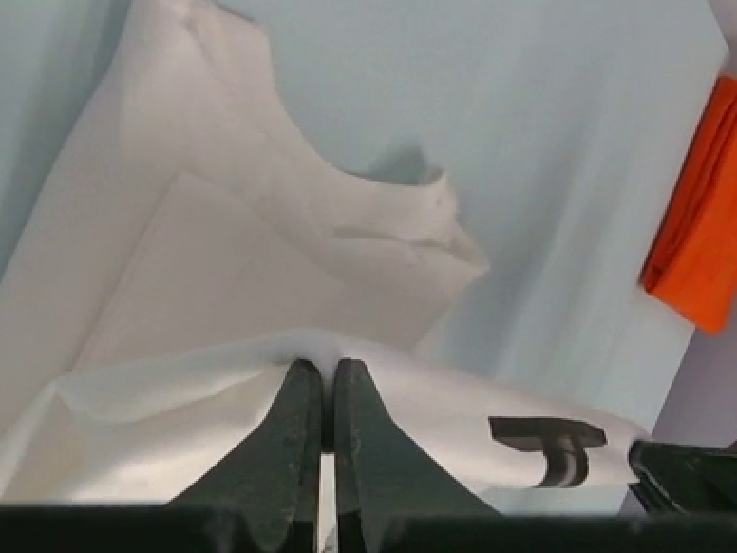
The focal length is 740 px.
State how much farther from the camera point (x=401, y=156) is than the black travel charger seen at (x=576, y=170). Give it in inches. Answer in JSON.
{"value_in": null}
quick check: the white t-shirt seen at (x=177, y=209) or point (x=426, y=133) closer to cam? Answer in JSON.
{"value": "white t-shirt seen at (x=177, y=209)"}
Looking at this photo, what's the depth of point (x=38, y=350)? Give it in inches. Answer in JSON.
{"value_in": 9.6}
